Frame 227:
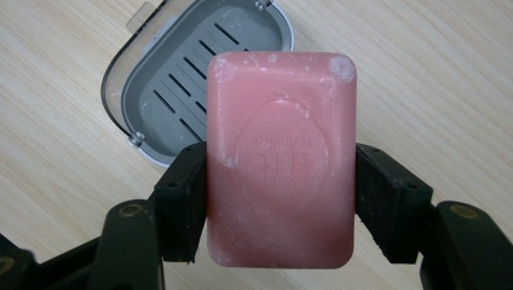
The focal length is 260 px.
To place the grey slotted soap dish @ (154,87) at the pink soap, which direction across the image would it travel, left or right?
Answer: right
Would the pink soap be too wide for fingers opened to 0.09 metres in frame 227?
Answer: no
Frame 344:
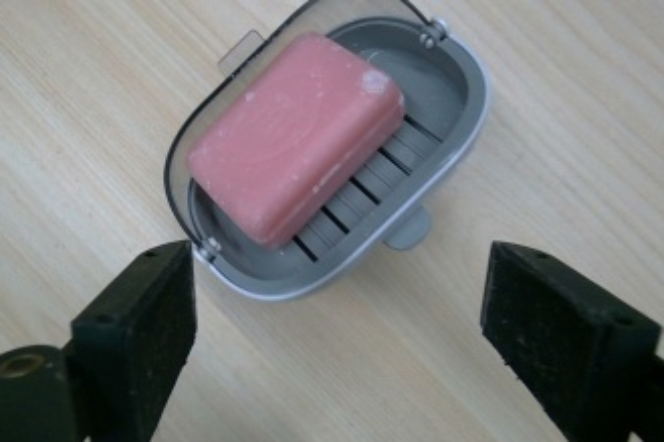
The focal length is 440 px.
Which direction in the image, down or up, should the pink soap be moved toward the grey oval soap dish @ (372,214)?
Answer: down
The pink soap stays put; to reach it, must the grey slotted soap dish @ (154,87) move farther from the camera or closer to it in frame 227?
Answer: closer
